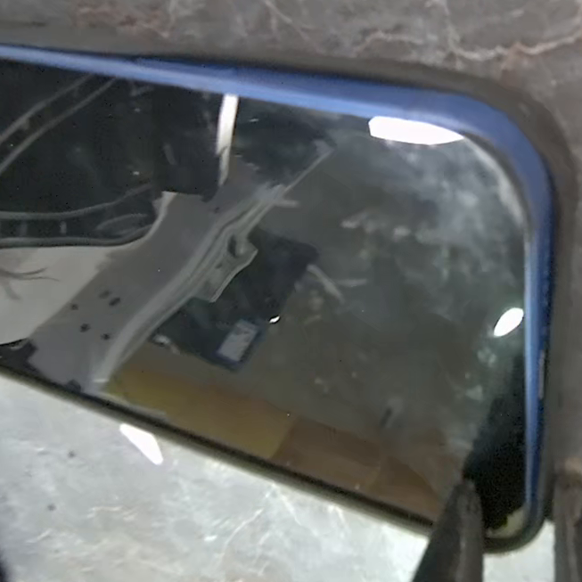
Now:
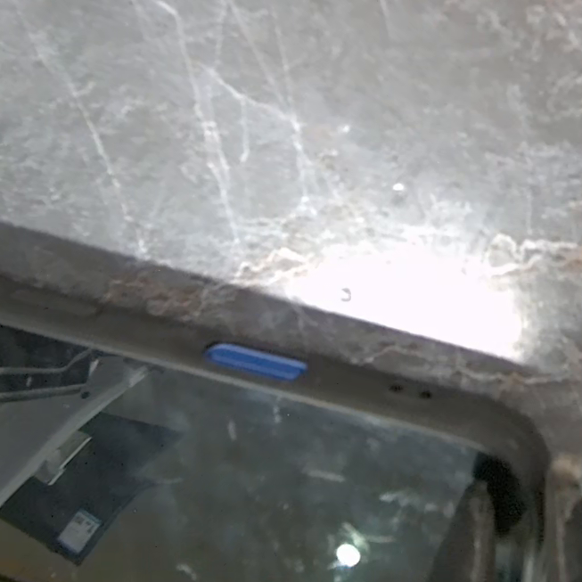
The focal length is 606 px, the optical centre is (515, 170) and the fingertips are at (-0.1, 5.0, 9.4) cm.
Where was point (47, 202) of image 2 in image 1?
out of view
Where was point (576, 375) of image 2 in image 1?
out of view
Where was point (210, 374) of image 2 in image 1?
[147, 72]
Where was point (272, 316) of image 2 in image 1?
[243, 20]
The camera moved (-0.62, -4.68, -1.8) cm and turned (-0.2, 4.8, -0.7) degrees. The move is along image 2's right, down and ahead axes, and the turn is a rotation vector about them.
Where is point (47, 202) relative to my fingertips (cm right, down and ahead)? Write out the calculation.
Same point in image 1: out of view, so can't triangulate
Depth by eye ≈ 11.3 cm
Right of the camera = (x - centre x) × depth / focal length = (47 - 515) × 11.3 / 606 = -8.7 cm
Down from the camera = (y - centre y) × depth / focal length = (202 - 170) × 11.3 / 606 = 0.6 cm
Offset = (right, down, depth) - fingertips = (-8.7, 0.6, 11.3) - (-0.1, 5.0, 9.4) = (-8.6, -4.4, 1.9) cm
Would closing now pinch that exact spot? no
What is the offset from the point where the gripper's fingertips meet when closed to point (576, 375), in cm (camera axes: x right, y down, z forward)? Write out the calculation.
Same point in image 1: out of view, so can't triangulate
Depth by eye ≈ 9.5 cm
Right of the camera ≈ 0.9 cm
Down from the camera ≈ 3.0 cm
Offset = (right, down, depth) - fingertips = (0.9, 3.0, 9.5) - (-0.1, 5.0, 9.4) = (1.0, -2.0, 0.1) cm
Would closing now pinch that exact spot? maybe
